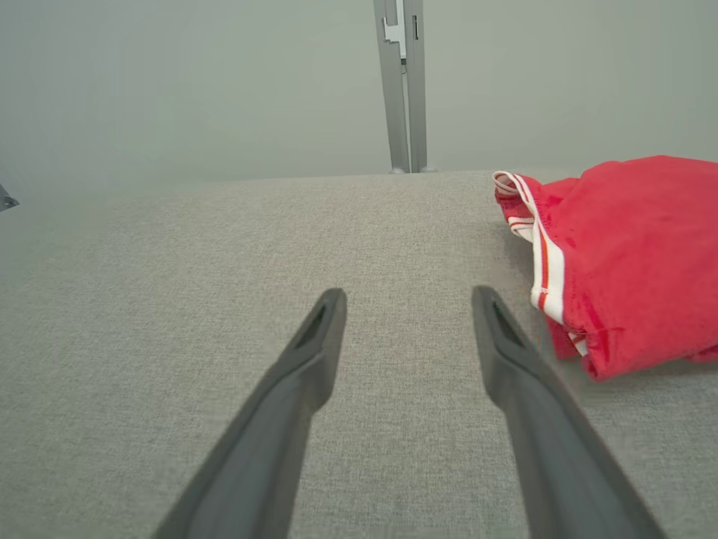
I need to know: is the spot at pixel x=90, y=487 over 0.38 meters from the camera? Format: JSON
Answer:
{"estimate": false}
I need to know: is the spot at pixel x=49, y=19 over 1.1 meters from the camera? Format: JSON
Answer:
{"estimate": false}
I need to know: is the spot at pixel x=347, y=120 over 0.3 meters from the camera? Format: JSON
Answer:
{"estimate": true}
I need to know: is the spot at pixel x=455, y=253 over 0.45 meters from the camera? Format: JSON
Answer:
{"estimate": false}
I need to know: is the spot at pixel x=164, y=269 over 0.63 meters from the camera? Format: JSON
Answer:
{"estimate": false}
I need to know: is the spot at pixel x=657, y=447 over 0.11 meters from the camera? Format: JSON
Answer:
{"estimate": true}
